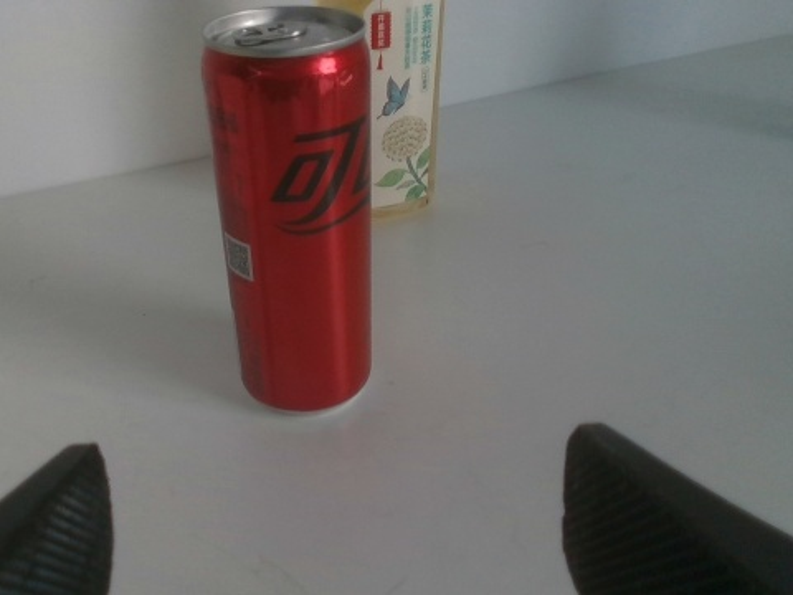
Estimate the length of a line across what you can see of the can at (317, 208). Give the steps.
True size ≈ 5.4 cm
Edge pixels: (221, 210), (371, 207)
Size in the image = √((371 − 221)² + (210 − 207)²) = 150 px
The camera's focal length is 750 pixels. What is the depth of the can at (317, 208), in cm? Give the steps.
Depth = focal length × true size ÷ size in the image = 750 × 5.4 ÷ 150 = 27.0 cm
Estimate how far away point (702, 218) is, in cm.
43.4
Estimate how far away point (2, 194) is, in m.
0.496
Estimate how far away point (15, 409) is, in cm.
31.9
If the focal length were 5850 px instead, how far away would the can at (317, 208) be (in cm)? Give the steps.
Depth = focal length × true size ÷ size in the image = 5850 × 5.4 ÷ 150 = 210.6 cm
